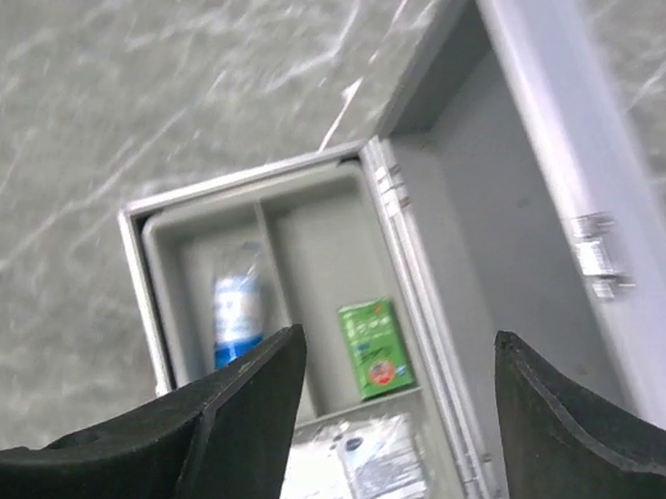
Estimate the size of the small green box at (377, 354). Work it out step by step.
Actual span ≈ 5.8 cm
Endpoints: (363, 303), (388, 392)
Span in pixels = √((388 − 363)² + (392 − 303)²) = 92 px
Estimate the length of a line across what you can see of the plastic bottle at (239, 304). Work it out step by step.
Actual span ≈ 2.9 cm
Endpoints: (213, 305), (261, 304)
Span in pixels = √((261 − 213)² + (305 − 304)²) = 48 px
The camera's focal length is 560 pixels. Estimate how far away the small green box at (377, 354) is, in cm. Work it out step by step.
Distance from the camera = focal length × actual span / span in pixels = 560 × 5.8 / 92 = 35.3 cm
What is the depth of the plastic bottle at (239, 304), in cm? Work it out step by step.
Distance from the camera = focal length × actual span / span in pixels = 560 × 2.9 / 48 = 33.8 cm
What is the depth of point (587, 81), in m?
0.206
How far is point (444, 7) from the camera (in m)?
0.233
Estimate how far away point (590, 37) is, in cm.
21.3
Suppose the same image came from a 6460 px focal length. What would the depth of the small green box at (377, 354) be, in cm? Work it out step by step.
Distance from the camera = focal length × actual span / span in pixels = 6460 × 5.8 / 92 = 407.3 cm
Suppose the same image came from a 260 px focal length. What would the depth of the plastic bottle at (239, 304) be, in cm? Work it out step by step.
Distance from the camera = focal length × actual span / span in pixels = 260 × 2.9 / 48 = 15.7 cm
